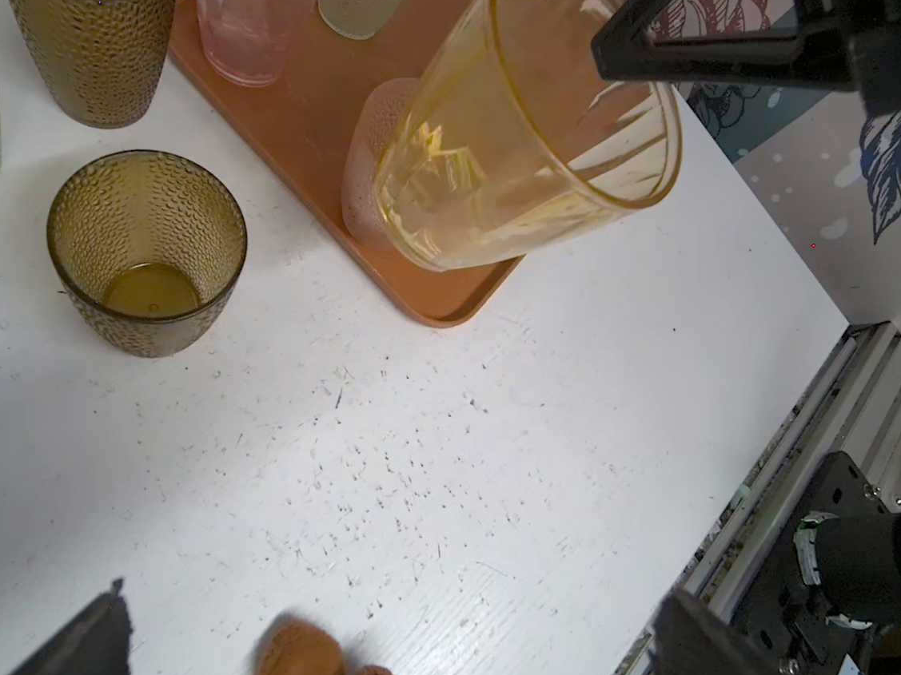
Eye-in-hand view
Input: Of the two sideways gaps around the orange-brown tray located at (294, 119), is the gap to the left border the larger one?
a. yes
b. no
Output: b.
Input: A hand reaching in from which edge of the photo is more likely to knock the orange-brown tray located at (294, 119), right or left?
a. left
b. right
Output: a.
